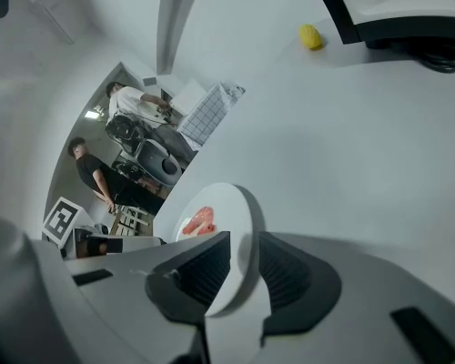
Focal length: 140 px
Which of these two is further from the camera: pixel x=244, y=286, pixel x=189, y=225?
Answer:
pixel x=189, y=225
Which of these two is further from the camera: pixel x=248, y=92, the plate at pixel x=219, y=206?
Answer:
pixel x=248, y=92
Which of these two is further from the camera: pixel x=285, y=191, pixel x=199, y=120?
Answer:
pixel x=199, y=120
Which of these two is further from the camera: pixel x=358, y=138, pixel x=149, y=51?
Answer:
pixel x=149, y=51
